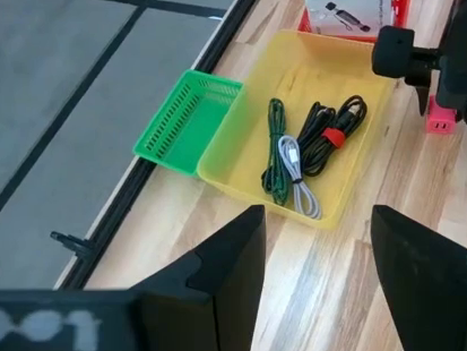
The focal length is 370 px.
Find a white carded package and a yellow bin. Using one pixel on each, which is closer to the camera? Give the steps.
White carded package: pixel (348, 8), depth ≈ 51.3 cm
Yellow bin: pixel (311, 69), depth ≈ 57.9 cm
Compare the depths: 51.3 < 57.9
Answer: white carded package
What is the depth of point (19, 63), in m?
2.16
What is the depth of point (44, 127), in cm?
186.3
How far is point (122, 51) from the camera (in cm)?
201.3
